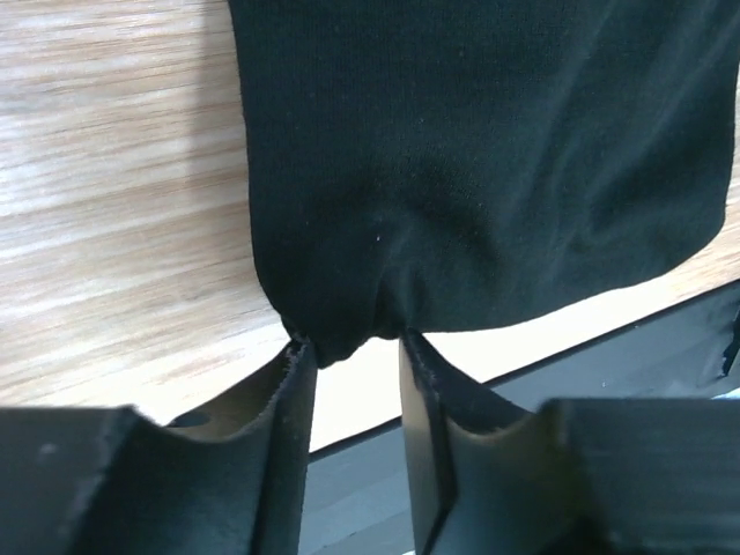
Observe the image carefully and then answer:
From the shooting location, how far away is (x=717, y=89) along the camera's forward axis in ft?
0.561

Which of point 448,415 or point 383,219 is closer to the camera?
point 448,415

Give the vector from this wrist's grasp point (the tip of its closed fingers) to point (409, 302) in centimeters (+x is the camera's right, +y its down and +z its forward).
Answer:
(1.7, -1.0, 1.0)

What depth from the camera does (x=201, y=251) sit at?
0.444 feet

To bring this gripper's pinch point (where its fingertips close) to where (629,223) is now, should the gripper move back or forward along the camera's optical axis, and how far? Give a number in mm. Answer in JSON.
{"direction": "forward", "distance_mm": 30}

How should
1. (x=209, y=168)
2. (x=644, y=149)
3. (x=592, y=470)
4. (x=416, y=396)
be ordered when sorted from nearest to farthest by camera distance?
(x=592, y=470) < (x=416, y=396) < (x=209, y=168) < (x=644, y=149)

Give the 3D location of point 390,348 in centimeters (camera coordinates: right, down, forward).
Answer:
(0.8, 2.8, 18.6)

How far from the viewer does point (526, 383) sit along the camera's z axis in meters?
0.233

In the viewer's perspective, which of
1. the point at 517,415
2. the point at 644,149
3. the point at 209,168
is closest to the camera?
the point at 517,415

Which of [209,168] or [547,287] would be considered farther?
[547,287]

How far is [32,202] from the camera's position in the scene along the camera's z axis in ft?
0.368

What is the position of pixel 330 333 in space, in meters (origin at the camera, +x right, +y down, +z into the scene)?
(-0.014, 0.018, 0.151)

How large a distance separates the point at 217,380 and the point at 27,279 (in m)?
0.066

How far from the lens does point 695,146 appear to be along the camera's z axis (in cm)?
17.7

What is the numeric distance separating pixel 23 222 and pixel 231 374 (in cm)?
7.7

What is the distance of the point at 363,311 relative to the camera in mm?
150

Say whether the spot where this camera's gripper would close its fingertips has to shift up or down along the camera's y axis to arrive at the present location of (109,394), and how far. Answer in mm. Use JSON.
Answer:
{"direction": "down", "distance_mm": 19}

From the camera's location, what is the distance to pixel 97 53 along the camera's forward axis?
0.339 ft

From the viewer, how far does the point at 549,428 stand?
0.129ft

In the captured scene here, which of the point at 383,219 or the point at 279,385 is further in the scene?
the point at 383,219

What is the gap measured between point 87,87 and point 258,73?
0.131 ft

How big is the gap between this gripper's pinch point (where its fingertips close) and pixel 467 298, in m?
0.044

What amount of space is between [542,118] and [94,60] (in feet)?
0.414

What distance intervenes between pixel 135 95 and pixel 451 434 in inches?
4.19

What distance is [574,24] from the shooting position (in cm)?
13.4

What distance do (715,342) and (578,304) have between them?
0.482 ft

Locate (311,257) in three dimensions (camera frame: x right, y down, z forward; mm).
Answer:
(-19, -7, 142)
